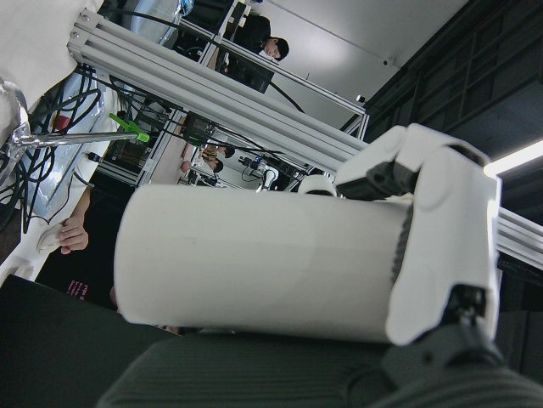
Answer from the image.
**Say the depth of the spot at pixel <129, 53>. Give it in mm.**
roughly 524 millimeters

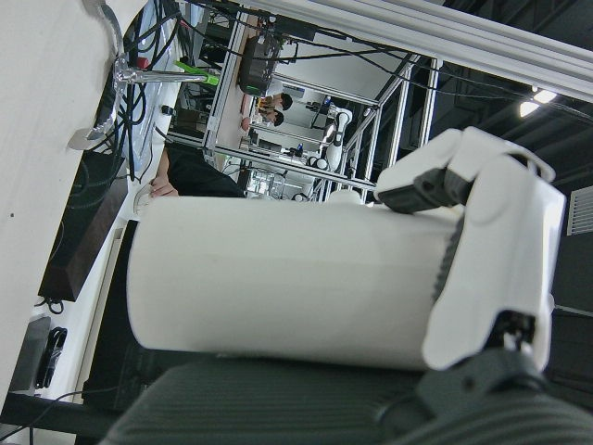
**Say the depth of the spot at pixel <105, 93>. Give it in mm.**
roughly 530 millimeters

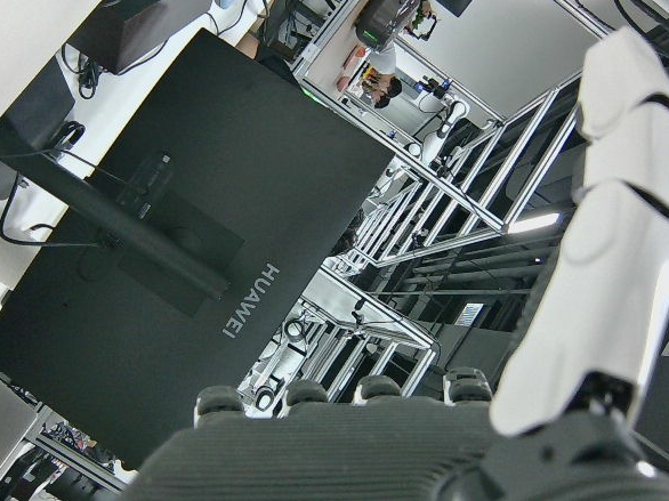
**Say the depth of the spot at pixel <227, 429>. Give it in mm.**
roughly 94 millimeters

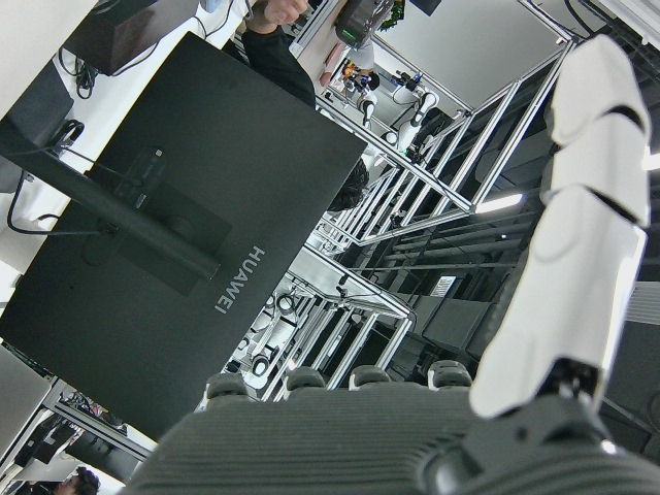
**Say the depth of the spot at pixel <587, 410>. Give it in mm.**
roughly 68 millimeters

